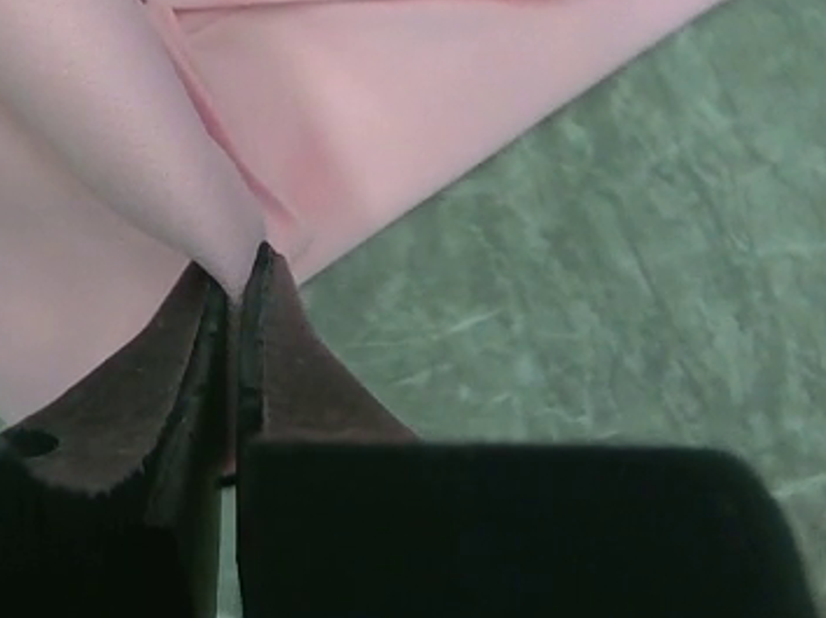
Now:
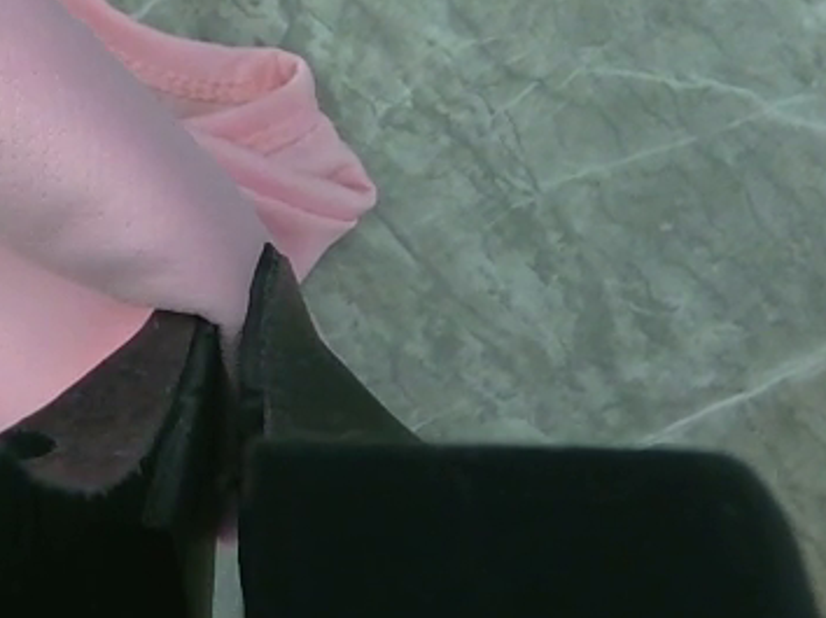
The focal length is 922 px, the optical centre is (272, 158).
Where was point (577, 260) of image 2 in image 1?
[770, 319]
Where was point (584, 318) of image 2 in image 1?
[765, 369]
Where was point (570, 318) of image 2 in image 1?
[754, 367]
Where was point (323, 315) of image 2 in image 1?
[570, 317]
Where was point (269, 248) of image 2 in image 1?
on the gripper
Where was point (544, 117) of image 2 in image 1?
[771, 196]
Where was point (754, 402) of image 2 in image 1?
out of view
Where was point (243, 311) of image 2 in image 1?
on the gripper
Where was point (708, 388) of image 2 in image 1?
out of view
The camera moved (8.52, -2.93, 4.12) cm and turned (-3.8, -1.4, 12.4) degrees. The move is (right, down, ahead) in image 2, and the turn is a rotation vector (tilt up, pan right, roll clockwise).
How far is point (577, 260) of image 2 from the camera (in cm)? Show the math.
Match in image 1: (770, 319)
Lens distortion: small
Without the rotation = (770, 319) rotated by (3.8, 1.4, -12.4) degrees = (813, 145)
Disparity in x = 813 - 577 = 236 px
Pixels from centre = 813 - 272 = 541 px
Depth = (focal length * move right - pixels from centre * move ahead) / disparity = (922 * 8.52 - 541 * 4.12) / 236 = (7855.44 - 2228.92) / 236 = 5626.52 / 236 = 23.8 cm
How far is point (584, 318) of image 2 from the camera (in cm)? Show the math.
Match in image 1: (765, 369)
Lens distortion: small
Without the rotation = (765, 369) rotated by (3.8, 1.4, -12.4) degrees = (817, 195)
Disparity in x = 817 - 584 = 233 px
Pixels from centre = 817 - 272 = 545 px
Depth = (focal length * move right - pixels from centre * move ahead) / disparity = (922 * 8.52 - 545 * 4.12) / 233 = (7855.44 - 2245.4) / 233 = 5610.04 / 233 = 24.1 cm
